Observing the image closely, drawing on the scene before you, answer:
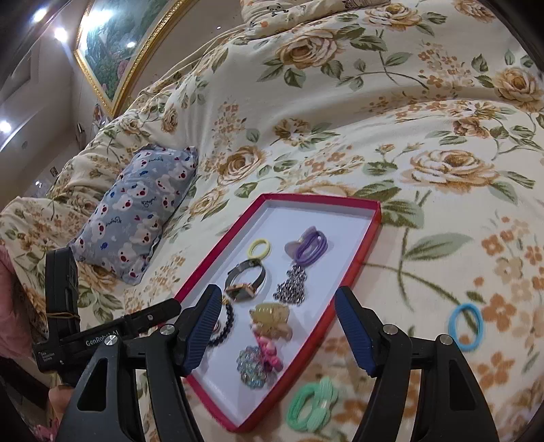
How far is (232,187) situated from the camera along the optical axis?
1.901 ft

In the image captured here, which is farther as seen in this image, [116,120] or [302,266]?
[116,120]

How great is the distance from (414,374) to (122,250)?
710mm

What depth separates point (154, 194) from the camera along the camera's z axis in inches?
24.51

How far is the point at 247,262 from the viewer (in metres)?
0.292

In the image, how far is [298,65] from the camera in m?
0.412

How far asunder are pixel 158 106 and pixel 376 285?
105.6 centimetres

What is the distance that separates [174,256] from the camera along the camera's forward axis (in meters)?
0.485

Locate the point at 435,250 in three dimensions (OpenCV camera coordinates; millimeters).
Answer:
(166, 18, 171)

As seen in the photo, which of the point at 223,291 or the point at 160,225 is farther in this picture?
the point at 160,225

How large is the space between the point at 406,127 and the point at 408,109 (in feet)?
0.271

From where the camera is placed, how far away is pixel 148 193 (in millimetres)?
607

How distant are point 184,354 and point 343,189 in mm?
322

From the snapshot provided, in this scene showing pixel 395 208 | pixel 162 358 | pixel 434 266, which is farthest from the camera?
pixel 395 208

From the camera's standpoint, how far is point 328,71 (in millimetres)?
394

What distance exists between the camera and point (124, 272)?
522 mm

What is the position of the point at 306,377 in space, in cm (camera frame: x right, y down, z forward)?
(2.7, 12.7, 15.2)
